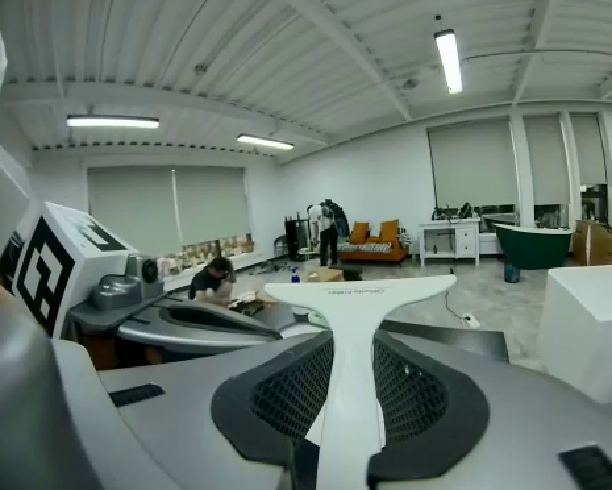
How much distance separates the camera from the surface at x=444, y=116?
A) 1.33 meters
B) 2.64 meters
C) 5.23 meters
B) 2.64 meters
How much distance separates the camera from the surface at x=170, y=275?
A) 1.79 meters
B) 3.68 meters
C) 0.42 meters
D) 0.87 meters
B) 3.68 meters
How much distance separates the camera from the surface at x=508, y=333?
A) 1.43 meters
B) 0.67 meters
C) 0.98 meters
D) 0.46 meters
C) 0.98 meters
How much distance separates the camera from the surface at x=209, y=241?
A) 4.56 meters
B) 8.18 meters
A) 4.56 meters
